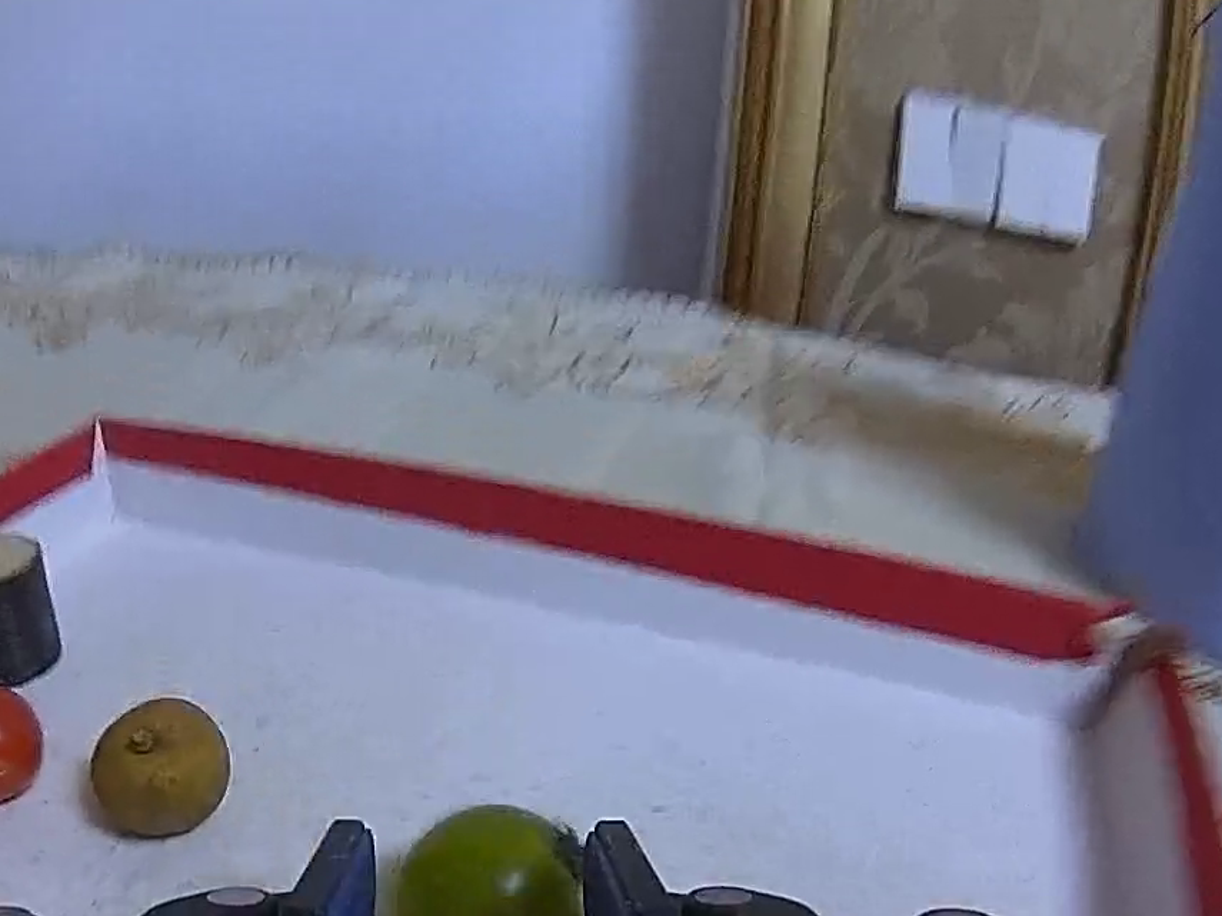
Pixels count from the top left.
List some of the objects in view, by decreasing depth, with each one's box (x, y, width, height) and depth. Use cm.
1. white light switch: [893, 90, 69, 126]; 73.3 cm
2. white light switch: [993, 116, 110, 128]; 71.3 cm
3. white light switch: [950, 101, 60, 125]; 70.6 cm
4. yellow-green fruit: [89, 697, 141, 140]; 20.0 cm

